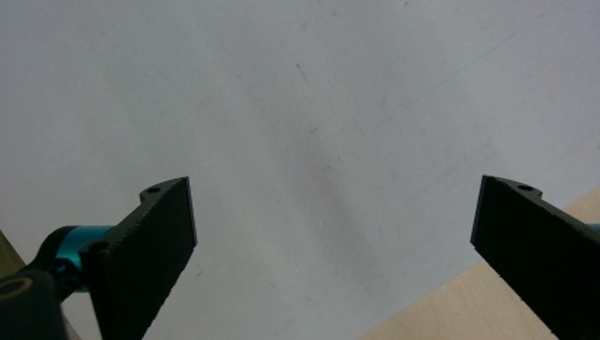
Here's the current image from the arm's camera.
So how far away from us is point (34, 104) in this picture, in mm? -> 209 mm
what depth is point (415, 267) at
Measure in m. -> 0.216 m
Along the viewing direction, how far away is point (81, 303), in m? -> 0.218 m
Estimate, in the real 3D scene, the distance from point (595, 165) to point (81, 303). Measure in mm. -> 375 mm
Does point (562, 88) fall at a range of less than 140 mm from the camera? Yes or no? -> no
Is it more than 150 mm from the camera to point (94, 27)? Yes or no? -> yes
